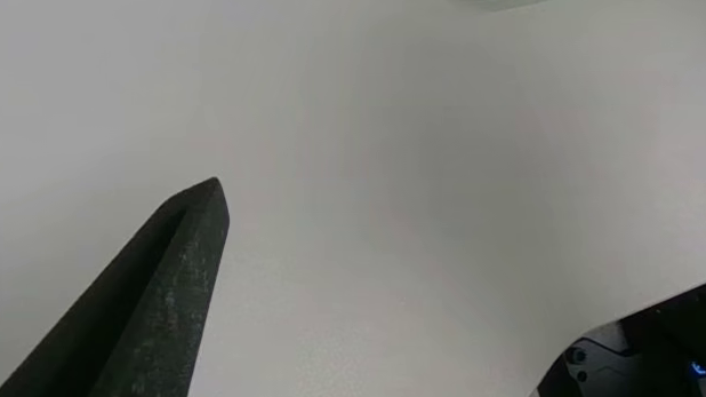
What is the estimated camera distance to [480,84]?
298 millimetres

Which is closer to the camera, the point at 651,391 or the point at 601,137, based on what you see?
the point at 601,137

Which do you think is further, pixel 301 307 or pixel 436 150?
pixel 436 150

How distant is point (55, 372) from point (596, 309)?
9.85 inches

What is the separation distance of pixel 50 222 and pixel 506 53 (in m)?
0.183

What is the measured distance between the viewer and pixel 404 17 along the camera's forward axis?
29.6 cm

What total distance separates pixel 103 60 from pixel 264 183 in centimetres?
6.9

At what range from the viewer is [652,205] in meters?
0.308

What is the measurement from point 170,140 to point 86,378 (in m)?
0.189

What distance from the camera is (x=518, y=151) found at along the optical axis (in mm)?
298

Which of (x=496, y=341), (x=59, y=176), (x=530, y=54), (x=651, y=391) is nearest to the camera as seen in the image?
(x=59, y=176)

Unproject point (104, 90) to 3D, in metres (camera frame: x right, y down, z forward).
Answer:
(-0.084, -0.037, 0.267)

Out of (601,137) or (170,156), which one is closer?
(170,156)

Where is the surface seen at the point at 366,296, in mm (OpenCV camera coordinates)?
(6, 37, 275)

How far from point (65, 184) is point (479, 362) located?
16.1cm

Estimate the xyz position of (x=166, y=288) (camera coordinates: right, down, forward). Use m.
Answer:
(-0.024, 0.012, 0.098)

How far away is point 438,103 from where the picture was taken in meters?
0.293

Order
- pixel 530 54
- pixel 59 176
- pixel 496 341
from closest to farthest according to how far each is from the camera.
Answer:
pixel 59 176 < pixel 496 341 < pixel 530 54

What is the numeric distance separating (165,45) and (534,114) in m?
0.146

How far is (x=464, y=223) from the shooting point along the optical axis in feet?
0.945

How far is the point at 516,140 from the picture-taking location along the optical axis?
29.8cm

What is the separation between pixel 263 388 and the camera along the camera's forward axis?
26.3 cm

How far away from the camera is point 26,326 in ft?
0.822
